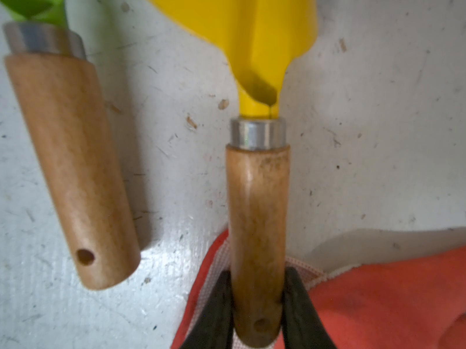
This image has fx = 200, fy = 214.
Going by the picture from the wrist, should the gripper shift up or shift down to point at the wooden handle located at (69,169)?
up

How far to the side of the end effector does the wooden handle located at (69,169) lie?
left: 2.5 in

